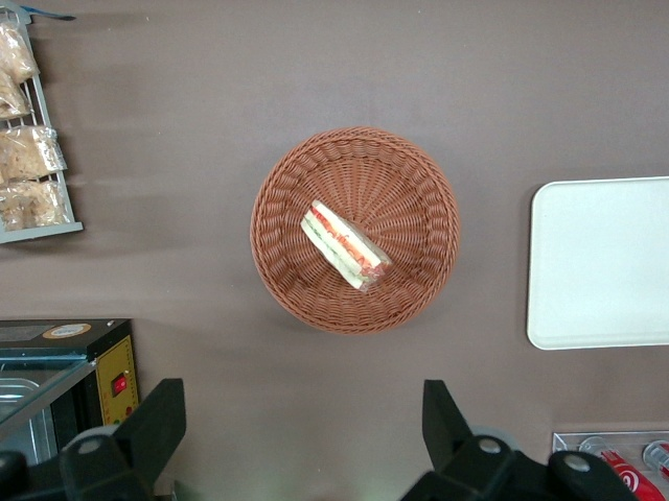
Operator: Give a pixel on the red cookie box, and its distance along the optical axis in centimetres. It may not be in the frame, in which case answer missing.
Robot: missing
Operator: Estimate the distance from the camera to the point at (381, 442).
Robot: 68.8 cm
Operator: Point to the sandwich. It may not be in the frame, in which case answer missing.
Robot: (346, 245)
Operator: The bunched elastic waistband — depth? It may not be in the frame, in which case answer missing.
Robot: missing
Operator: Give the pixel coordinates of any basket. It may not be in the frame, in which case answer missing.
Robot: (418, 197)
